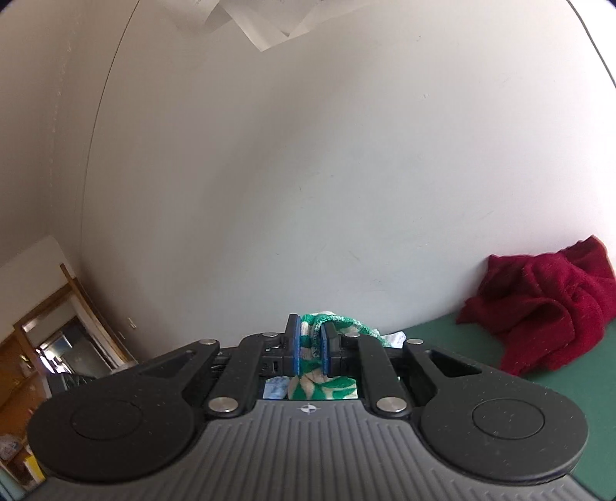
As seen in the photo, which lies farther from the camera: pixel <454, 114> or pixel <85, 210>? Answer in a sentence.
Pixel <85, 210> is the more distant one.
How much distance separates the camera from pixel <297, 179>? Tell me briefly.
Somewhere near 0.55 metres.
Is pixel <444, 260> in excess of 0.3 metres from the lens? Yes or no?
yes
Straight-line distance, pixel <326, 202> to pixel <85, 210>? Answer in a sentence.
They're about 1.04 metres apart.
